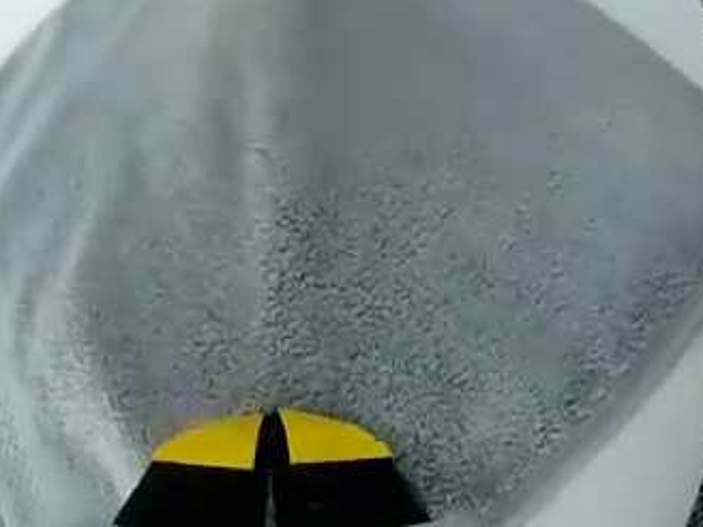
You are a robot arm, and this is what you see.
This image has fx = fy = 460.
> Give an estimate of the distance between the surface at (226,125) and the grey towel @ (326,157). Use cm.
4.0 cm
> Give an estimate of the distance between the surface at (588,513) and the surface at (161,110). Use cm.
19.8 cm
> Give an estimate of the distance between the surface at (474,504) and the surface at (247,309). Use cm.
8.5 cm
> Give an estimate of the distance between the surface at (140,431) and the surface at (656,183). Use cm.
17.6 cm
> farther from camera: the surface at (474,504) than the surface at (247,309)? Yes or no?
no
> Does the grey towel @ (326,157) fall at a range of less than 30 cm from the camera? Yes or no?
yes
